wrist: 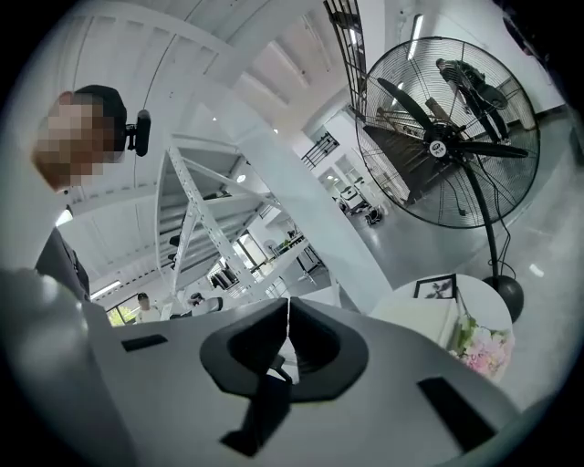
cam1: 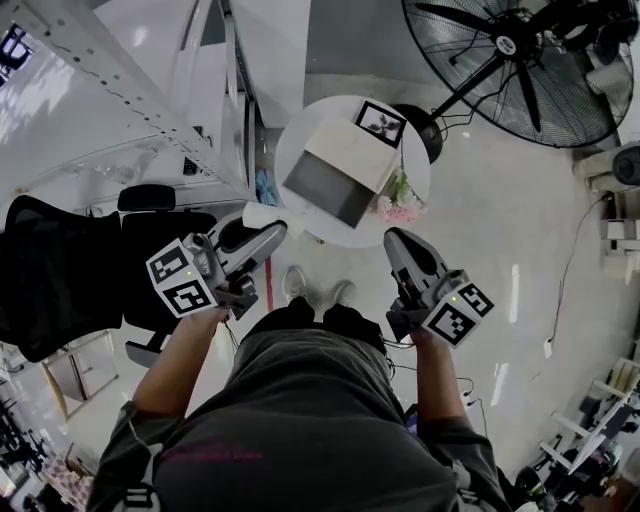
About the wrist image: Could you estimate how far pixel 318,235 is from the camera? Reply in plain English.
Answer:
Looks like 77.1 cm.
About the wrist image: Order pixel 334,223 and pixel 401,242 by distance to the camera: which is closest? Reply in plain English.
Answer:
Pixel 334,223.
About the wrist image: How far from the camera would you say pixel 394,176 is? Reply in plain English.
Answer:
The camera is 195.4 cm from pixel 394,176.
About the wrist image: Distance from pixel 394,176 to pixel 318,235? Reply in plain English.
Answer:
Looks like 221.8 cm.
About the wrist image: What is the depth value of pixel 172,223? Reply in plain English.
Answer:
Around 103.4 cm.
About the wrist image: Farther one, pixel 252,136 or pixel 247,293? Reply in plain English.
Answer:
Pixel 252,136 is the more distant one.
